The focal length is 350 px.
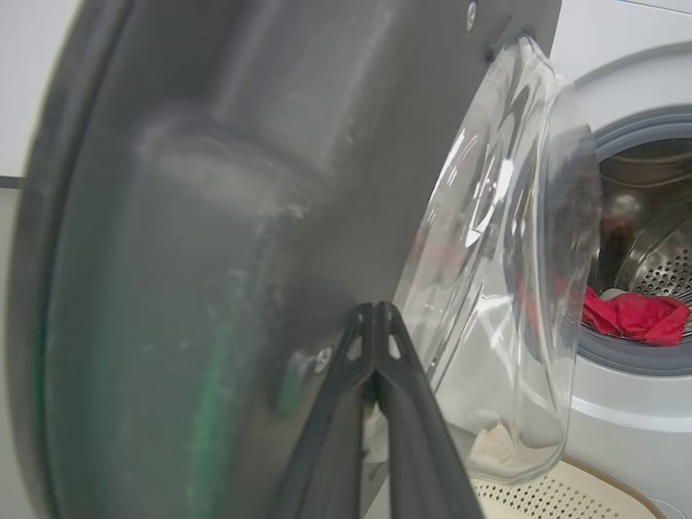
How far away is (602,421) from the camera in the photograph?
462mm

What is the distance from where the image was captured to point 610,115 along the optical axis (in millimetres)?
384

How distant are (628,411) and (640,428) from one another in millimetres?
26

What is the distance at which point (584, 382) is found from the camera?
18.49 inches

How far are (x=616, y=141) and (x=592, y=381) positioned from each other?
336 mm

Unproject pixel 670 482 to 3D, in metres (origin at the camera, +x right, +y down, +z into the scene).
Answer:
(0.460, 0.319, 0.416)

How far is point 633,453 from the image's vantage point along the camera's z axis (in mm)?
441

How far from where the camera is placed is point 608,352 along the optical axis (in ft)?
1.483

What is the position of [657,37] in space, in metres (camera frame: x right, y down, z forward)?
(0.323, -0.235, 0.325)

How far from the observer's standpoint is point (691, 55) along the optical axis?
0.315 meters

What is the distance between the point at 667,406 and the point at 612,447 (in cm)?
10.2

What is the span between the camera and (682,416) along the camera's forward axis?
15.80 inches

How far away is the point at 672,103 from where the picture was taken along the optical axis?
344mm

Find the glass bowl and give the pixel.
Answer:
[502, 289]
